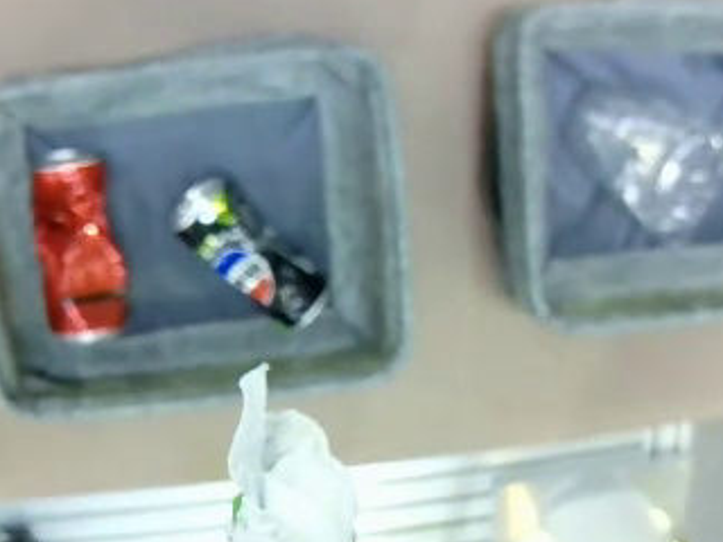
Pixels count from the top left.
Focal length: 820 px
**What's the z-distance of the blue-and-yellow can seen at (x=249, y=254) from the camera, in mm? No need to be exact. Digits only.**
553

**So how far away from us is the surface at (x=373, y=525) in this picture, in mm? No need to be exact. Digits only.**
825

**Tell me which of the red can seen at (x=77, y=242) and the white paper wad seen at (x=283, y=502) sits nearer to the lens.**
white paper wad

**Which has the larger distance to the camera, the surface at (x=681, y=134) or the surface at (x=550, y=516)?**
surface at (x=550, y=516)

**How far into the scene is the surface at (x=647, y=10), counting from the camera, in mm? No need to be exact. Digits only.**
537

**Guess how far the surface at (x=19, y=385) is from the lens. Measure in mm. No need to be exact. Digits only.**
541

